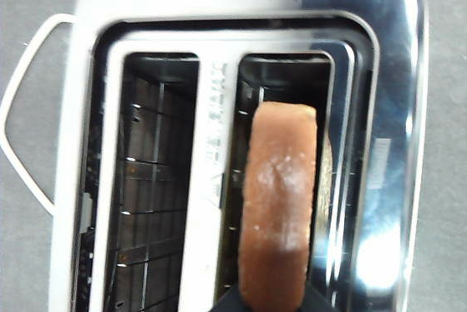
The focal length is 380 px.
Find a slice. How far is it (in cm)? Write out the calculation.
Location: (278, 201)
Endpoints: (239, 249), (308, 255)
Span in pixels = √((308 − 239)² + (255 − 249)²) = 69 px
Real span ≈ 1.7 cm
Distance = focal length × real span ÷ span in pixels = 380 × 1.7 ÷ 69 = 9.4 cm
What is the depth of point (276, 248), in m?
0.089
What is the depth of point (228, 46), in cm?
15.2
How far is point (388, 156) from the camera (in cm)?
13.3
